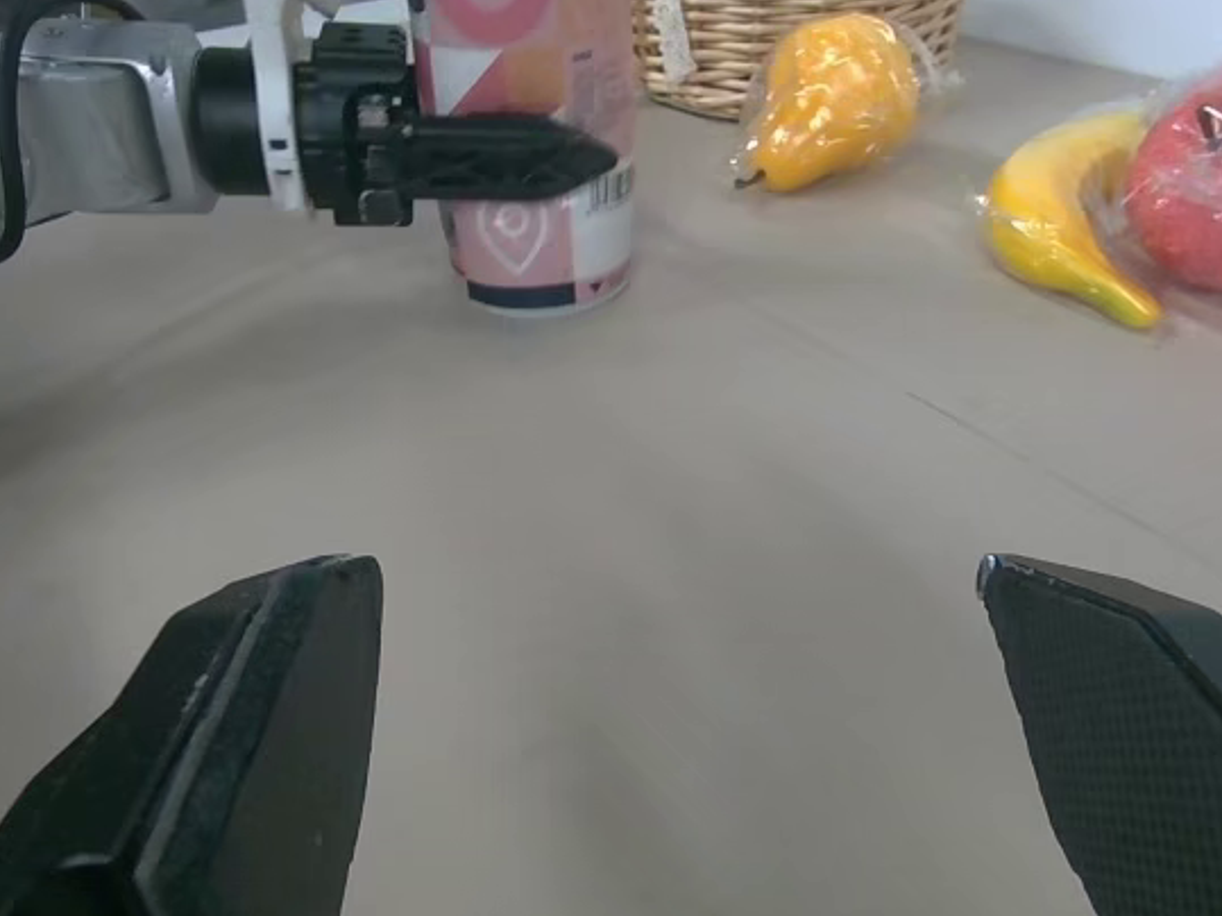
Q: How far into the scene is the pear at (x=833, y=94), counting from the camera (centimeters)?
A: 37.2 cm
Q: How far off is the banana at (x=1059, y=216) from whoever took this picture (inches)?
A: 12.9 in
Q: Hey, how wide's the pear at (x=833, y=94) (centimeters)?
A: 6.9 cm
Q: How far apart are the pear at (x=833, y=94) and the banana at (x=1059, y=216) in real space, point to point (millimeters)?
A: 107 mm
